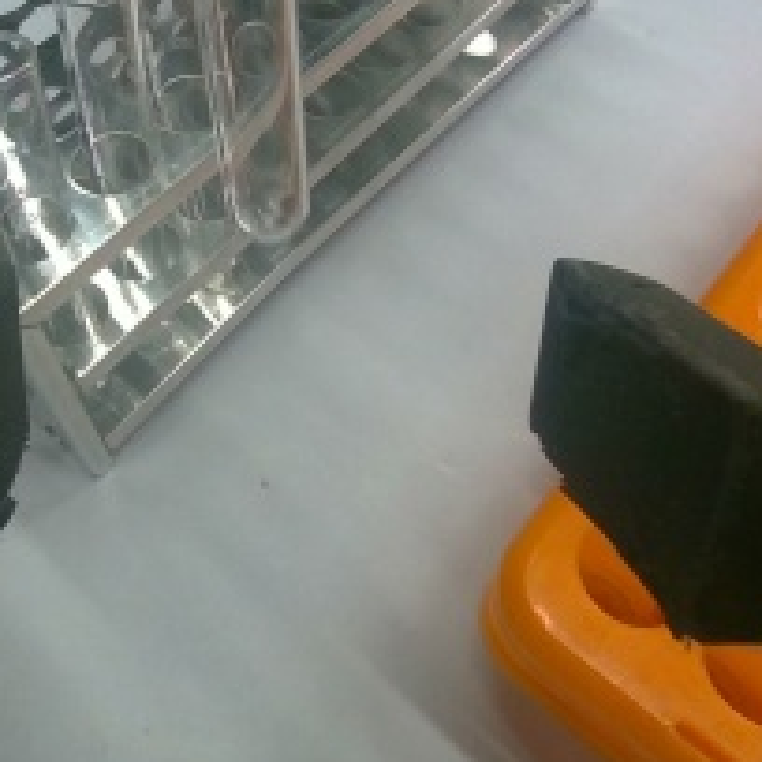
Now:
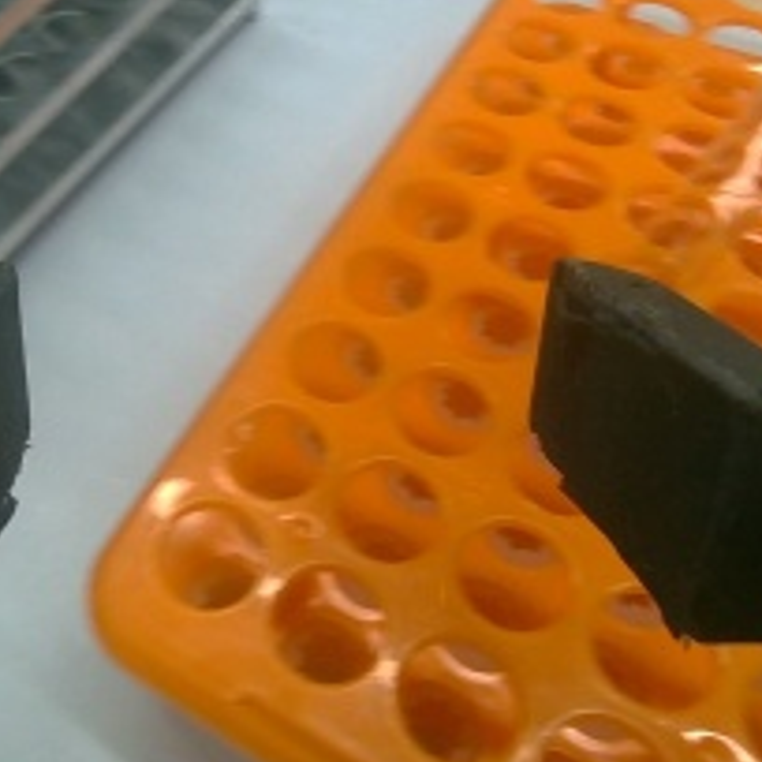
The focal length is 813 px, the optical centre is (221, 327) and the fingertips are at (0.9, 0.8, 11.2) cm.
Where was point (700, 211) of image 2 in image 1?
out of view
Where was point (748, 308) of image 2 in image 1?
out of view
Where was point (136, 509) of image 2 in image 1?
[555, 500]
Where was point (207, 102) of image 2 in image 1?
[534, 94]
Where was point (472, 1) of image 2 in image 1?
out of view
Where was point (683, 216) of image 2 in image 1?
out of view
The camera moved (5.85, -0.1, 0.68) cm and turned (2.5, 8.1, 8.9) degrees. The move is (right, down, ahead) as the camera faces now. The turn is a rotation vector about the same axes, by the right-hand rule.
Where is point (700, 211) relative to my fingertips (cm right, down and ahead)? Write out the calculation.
In image 1: out of view, so can't triangulate
Estimated depth ≈ 17.2 cm
Right of the camera = (x - centre x) × depth / focal length = (700 - 221) × 17.2 / 813 = 10.1 cm
Down from the camera = (y - centre y) × depth / focal length = (211 - 327) × 17.2 / 813 = -2.5 cm
From the fingertips = (right, down, depth) - fingertips = (10.1, -2.5, 17.2) - (0.9, 0.8, 11.2) = (9.2, -3.3, 6.0) cm
Between the fingers? no
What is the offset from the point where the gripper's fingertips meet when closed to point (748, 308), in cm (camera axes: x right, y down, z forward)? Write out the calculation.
In image 1: out of view, so can't triangulate
Estimated depth ≈ 15.8 cm
Right of the camera ≈ 10.4 cm
Down from the camera ≈ -0.4 cm
From the fingertips = (right, down, depth) - fingertips = (10.4, -0.4, 15.8) - (0.9, 0.8, 11.2) = (9.5, -1.2, 4.6) cm
Between the fingers? no
